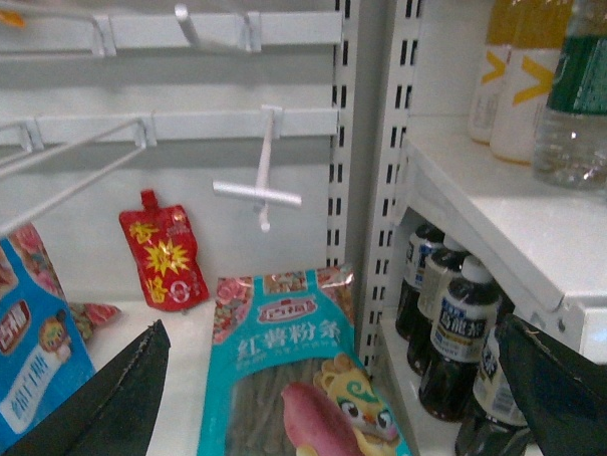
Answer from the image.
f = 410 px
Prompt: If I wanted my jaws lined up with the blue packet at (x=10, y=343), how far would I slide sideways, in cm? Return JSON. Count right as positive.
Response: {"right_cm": -22.1}

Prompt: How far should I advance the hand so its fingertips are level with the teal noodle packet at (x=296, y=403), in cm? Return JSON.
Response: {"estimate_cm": 18.2}

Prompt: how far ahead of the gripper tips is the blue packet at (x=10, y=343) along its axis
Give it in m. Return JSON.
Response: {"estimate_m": 0.152}

